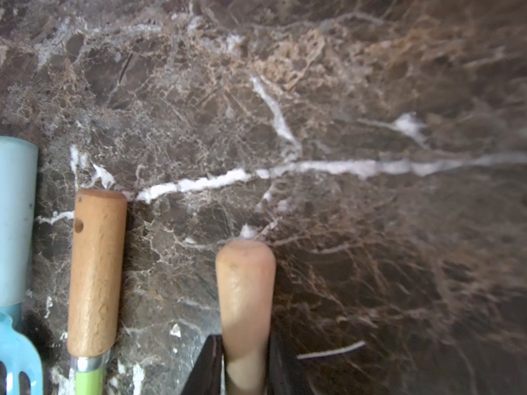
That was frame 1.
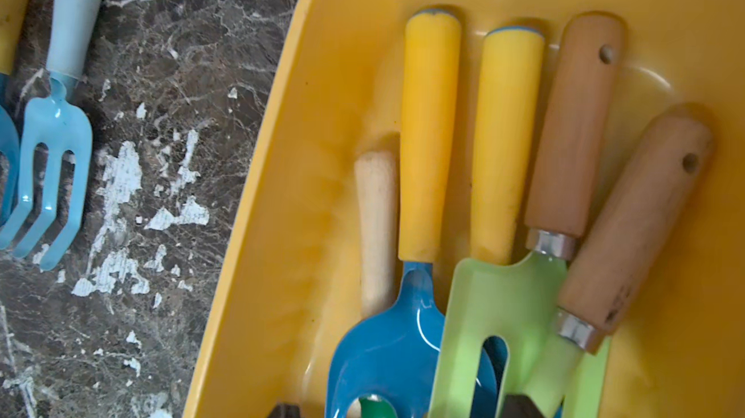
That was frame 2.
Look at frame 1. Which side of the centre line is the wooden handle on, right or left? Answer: left
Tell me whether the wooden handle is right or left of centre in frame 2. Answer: right
